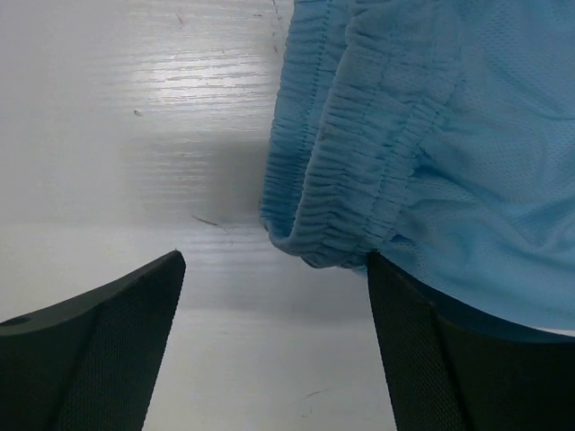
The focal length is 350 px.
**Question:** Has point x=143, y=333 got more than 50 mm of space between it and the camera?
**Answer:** yes

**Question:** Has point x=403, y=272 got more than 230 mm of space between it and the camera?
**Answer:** no

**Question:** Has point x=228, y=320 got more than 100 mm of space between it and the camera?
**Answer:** yes

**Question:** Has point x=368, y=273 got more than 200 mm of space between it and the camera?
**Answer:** no

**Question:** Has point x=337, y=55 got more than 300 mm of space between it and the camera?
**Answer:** no

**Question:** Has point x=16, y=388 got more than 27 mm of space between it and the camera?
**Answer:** yes

